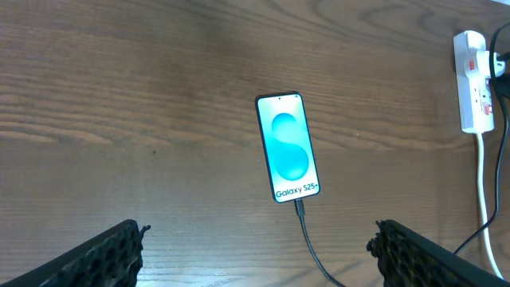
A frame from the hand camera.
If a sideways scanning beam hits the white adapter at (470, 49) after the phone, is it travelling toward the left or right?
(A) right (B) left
(A) right

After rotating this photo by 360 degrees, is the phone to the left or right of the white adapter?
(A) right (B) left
(B) left

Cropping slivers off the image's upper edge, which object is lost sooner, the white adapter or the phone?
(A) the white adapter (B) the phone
(A) the white adapter

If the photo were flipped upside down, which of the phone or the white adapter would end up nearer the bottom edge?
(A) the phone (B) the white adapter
(B) the white adapter

